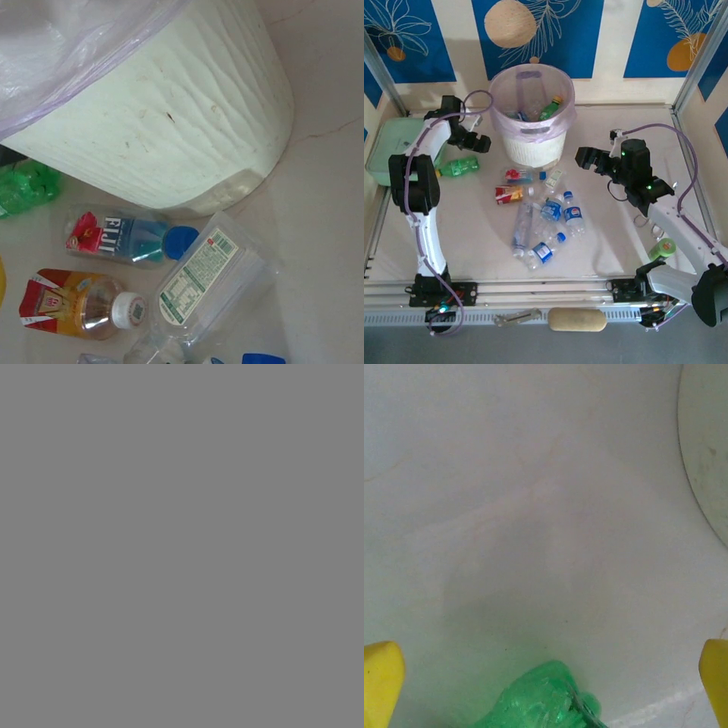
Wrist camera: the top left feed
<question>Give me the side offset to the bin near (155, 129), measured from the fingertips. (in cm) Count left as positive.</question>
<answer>+1.9</answer>
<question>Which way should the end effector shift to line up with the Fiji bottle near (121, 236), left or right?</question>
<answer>left</answer>
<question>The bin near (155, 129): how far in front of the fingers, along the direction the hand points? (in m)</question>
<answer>0.143</answer>
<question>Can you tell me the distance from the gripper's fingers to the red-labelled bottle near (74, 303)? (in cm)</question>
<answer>28.1</answer>
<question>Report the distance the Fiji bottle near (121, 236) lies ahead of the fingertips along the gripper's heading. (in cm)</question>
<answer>19.5</answer>
